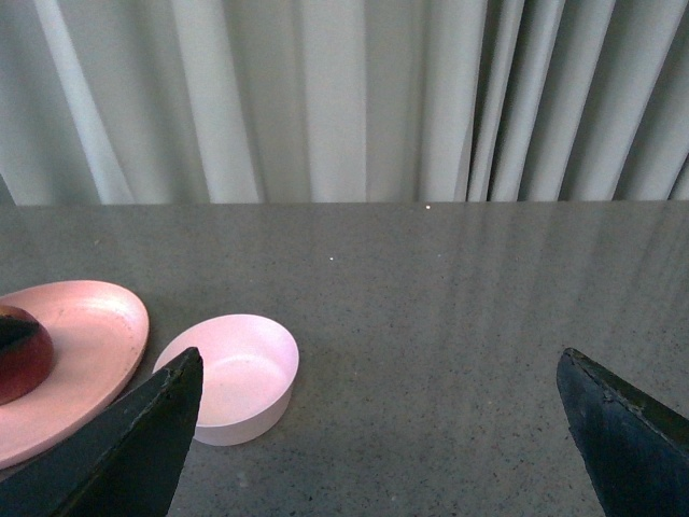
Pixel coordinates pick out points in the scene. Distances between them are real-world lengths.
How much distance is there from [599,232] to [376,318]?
1.334 feet

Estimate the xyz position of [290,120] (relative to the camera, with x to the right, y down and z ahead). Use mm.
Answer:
(-88, -231, 688)

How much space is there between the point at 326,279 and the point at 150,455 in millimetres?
472

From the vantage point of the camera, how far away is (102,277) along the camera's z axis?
55.8cm

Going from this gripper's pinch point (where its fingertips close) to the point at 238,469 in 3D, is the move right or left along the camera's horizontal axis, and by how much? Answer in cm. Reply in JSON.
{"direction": "left", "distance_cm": 9.0}

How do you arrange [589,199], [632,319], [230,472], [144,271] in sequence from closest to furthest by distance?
1. [230,472]
2. [632,319]
3. [144,271]
4. [589,199]

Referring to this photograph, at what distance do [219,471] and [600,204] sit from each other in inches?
28.73

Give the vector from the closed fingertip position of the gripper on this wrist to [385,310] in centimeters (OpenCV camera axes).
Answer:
(3.9, 3.2, 39.3)

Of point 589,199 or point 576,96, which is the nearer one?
point 576,96

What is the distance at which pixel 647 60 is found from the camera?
1.928 ft

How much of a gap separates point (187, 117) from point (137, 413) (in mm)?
706

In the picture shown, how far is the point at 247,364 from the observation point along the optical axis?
0.423m

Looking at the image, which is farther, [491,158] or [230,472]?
[491,158]

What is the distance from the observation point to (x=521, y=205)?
2.435 feet

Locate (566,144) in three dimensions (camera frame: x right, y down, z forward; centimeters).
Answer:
(34.5, -18.5, 66.2)

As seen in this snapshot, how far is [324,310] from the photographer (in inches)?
19.49

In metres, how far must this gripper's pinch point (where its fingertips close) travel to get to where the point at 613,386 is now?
0.048

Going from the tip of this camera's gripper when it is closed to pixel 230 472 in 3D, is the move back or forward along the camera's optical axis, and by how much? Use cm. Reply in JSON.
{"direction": "forward", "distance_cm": 22.8}

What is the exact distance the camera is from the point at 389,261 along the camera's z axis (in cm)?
58.6

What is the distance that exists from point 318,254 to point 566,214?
422mm

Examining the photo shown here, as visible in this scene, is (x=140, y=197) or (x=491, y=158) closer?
(x=491, y=158)

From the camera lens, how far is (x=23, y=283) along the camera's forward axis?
54.7 cm

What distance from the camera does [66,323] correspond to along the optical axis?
475mm

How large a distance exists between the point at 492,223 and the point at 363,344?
35.2 cm

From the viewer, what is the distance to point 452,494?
31.2 cm

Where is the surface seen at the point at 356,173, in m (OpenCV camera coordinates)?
(0.020, -0.149, 0.711)

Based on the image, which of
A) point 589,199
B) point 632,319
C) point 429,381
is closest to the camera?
point 429,381
